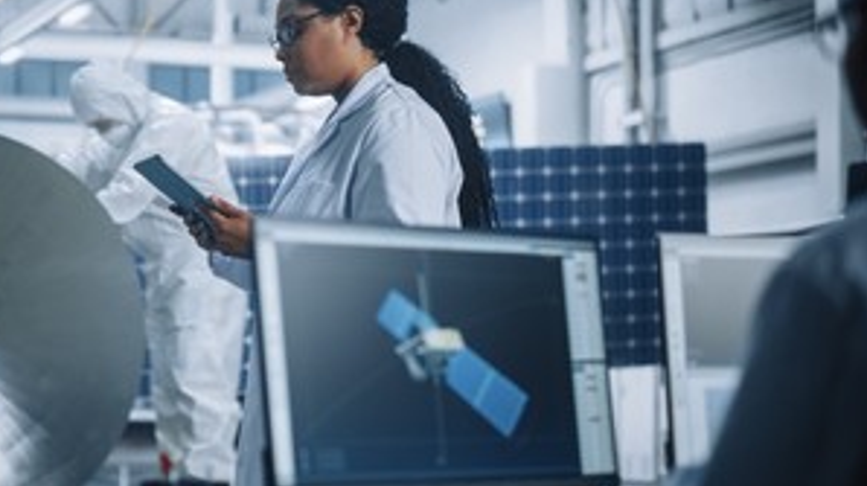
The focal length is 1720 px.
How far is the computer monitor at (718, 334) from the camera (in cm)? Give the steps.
Endpoints: (702, 233), (699, 462)
Actual span ≈ 26.3 cm
Span in the image = √((702 − 699)² + (462 − 233)²) = 229 px
Distance from the camera = focal length × actual span / span in the image = 1720 × 26.3 / 229 = 197.5 cm
